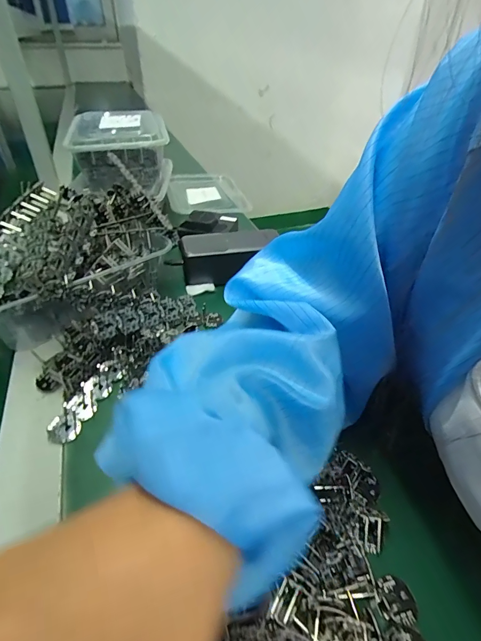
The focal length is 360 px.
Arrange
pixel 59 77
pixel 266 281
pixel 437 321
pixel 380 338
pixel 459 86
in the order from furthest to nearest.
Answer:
pixel 59 77, pixel 266 281, pixel 380 338, pixel 437 321, pixel 459 86

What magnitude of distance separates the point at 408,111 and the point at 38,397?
1.164 ft

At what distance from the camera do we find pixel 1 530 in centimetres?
24.0

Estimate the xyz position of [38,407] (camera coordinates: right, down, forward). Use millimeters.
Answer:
(-177, 76, 320)

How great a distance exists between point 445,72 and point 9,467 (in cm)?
37.2

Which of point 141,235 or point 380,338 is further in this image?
point 141,235

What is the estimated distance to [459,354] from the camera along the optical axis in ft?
0.621

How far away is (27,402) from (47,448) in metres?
0.053

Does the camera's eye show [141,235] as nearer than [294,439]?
No

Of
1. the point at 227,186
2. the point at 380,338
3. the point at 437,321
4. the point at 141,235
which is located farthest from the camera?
the point at 227,186

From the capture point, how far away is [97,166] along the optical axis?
0.531 metres

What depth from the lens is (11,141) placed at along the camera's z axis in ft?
7.487

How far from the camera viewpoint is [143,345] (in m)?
0.357

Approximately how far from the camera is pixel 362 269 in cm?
22.0

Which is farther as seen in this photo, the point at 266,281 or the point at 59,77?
the point at 59,77

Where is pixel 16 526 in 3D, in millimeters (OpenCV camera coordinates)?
(-150, 139, 245)

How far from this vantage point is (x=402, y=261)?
0.210m

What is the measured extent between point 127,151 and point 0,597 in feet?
1.759

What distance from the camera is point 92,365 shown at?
1.150 ft

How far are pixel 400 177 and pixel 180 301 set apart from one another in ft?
0.815

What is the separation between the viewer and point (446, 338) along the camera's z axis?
19.7 cm

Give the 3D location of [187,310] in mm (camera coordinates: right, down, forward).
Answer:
(-57, -11, 392)

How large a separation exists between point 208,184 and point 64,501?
0.669 metres
